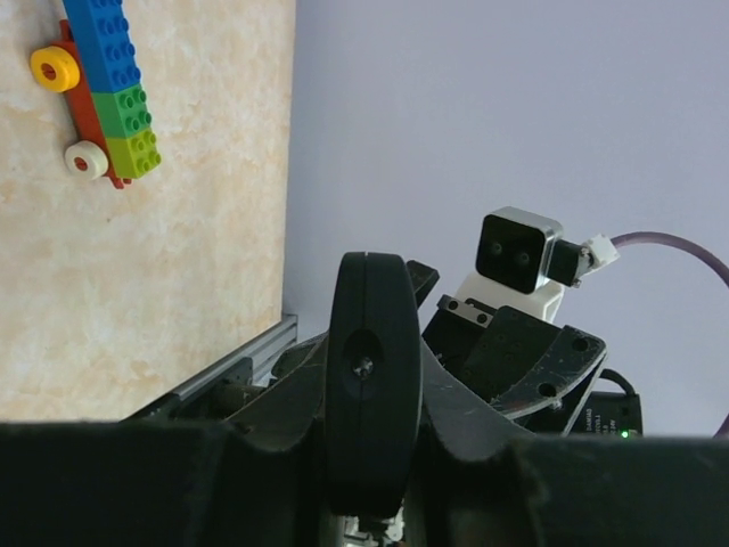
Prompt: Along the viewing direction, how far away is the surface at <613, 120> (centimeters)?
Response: Close to 76.2 cm.

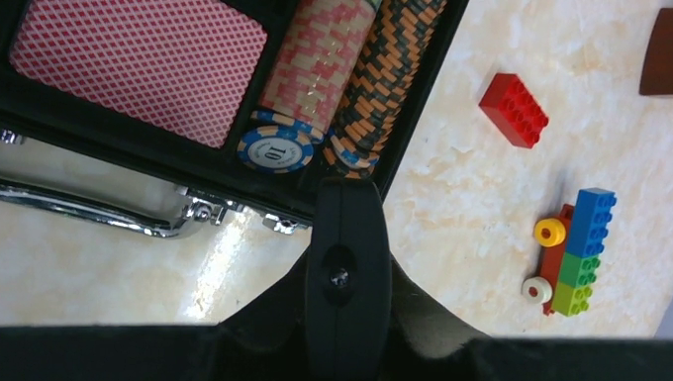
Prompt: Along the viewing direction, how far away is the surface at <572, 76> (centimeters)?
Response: Close to 39.7 cm.

